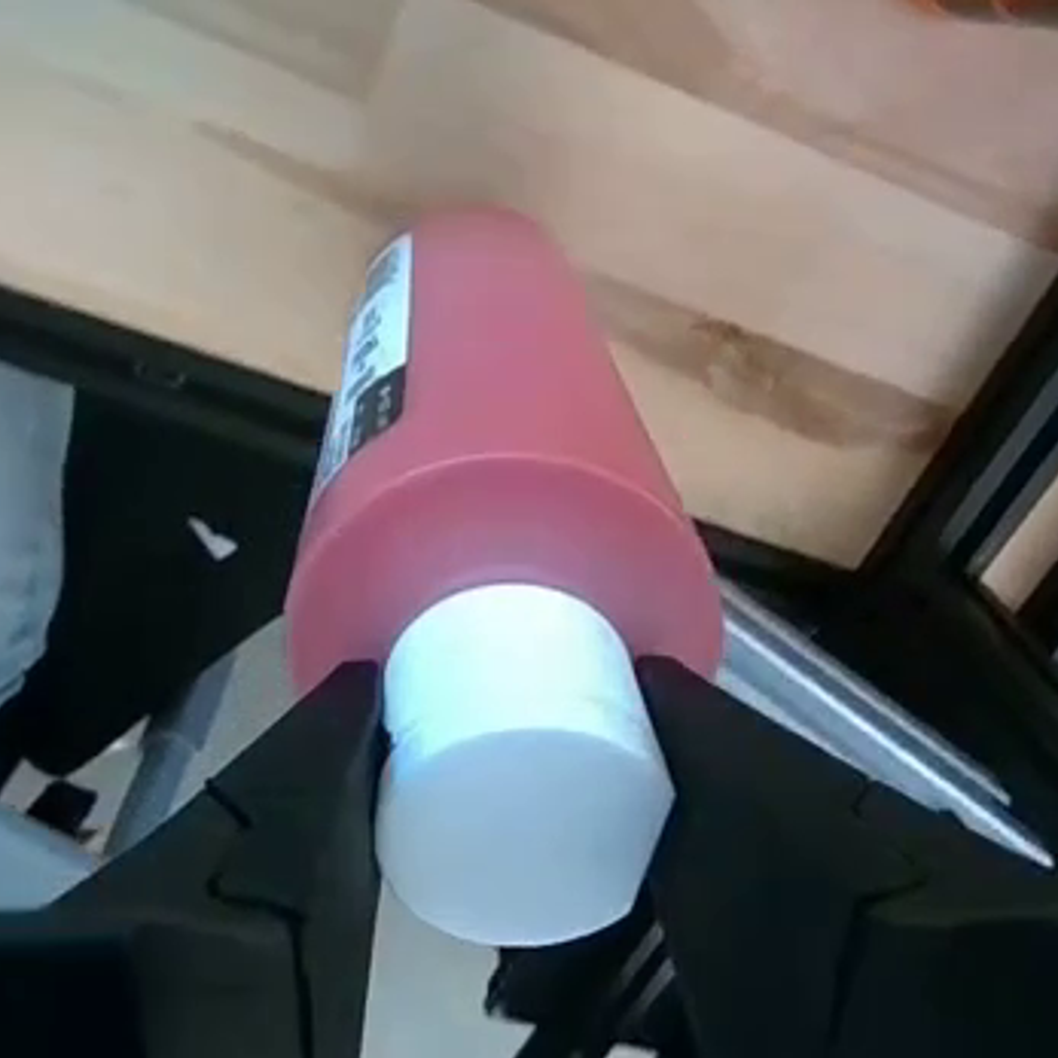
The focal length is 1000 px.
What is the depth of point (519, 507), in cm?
10.4
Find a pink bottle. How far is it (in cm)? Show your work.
Location: (504, 565)
Endpoints: (293, 673), (676, 499)
Size in the image = sqrt((676 - 293)^2 + (673 - 499)^2) = 421 px
Real size: about 4.6 cm
Distance = focal length * real size / size in the image = 1000 * 4.6 / 421 = 10.9 cm
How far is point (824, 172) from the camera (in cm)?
23.0
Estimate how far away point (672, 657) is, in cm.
11.1
